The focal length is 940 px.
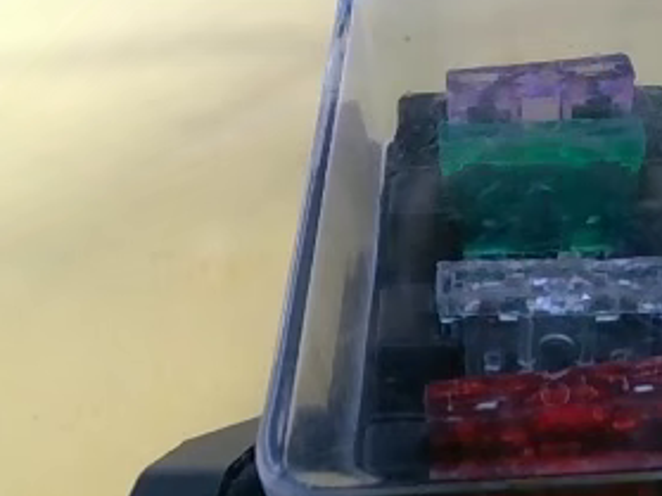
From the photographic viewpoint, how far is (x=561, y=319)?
79 mm

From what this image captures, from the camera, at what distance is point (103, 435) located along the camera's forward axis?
128 mm

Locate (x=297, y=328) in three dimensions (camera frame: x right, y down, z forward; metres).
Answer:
(-0.003, 0.006, 0.072)

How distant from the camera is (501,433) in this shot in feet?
0.213

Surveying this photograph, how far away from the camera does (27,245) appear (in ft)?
0.583

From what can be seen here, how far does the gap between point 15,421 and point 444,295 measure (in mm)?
77

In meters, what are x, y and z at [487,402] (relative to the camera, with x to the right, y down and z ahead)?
(0.011, 0.011, 0.068)

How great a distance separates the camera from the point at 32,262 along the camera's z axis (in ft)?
0.564

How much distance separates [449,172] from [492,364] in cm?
3.3

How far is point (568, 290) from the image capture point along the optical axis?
8.2 cm

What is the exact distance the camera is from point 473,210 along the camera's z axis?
0.099 m

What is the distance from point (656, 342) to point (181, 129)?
152 millimetres

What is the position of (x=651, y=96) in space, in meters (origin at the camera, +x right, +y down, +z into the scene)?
(0.036, -0.017, 0.107)

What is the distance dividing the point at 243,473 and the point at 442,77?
6.0 cm

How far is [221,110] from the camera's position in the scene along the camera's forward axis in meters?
0.216

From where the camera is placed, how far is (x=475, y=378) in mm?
70

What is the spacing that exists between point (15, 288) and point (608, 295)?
0.114m
